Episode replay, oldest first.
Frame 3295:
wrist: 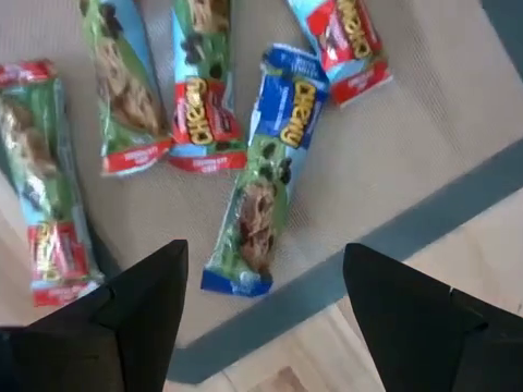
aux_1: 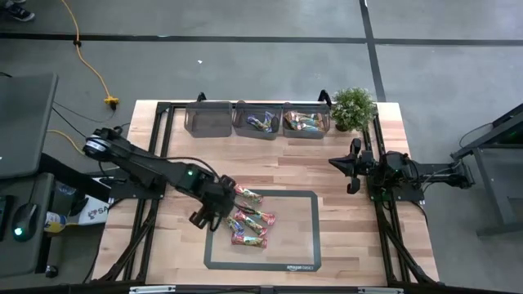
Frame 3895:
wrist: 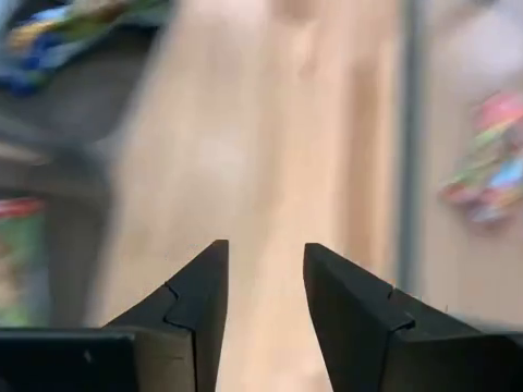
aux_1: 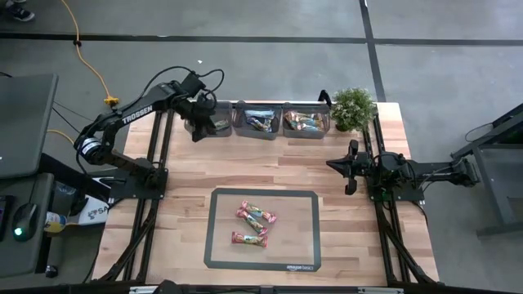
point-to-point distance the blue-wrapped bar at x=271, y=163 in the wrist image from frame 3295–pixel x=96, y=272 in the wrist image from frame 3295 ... 4.8 in
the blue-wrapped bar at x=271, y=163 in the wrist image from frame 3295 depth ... 7.6 in
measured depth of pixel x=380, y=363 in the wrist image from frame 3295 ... 3.4 in
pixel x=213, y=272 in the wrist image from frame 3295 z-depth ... 7.8 in
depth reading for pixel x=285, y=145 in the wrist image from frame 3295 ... 7.6 in
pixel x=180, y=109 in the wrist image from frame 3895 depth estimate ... 11.1 in
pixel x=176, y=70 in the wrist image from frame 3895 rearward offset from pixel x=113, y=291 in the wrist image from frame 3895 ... 2.1 in
